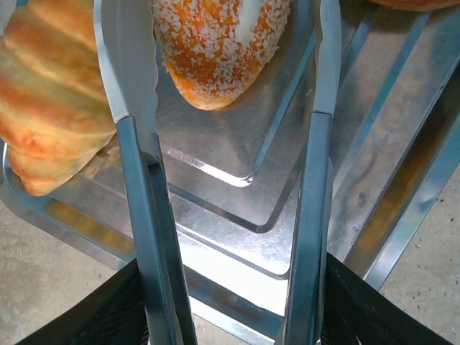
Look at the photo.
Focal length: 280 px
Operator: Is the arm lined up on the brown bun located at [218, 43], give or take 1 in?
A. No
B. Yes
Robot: A.
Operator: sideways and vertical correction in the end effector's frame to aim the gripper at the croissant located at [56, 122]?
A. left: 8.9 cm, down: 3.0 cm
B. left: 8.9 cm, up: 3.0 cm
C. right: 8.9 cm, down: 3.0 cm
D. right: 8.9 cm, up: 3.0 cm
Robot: B.
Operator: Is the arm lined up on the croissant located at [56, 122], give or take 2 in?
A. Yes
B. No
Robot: B.
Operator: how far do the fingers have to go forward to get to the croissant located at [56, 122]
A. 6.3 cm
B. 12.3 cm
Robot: A.
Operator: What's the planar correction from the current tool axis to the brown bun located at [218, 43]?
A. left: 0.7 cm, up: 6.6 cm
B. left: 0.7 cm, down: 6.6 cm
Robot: A.
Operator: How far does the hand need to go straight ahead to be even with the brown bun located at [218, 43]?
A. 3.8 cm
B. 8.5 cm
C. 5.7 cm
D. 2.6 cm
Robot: C.
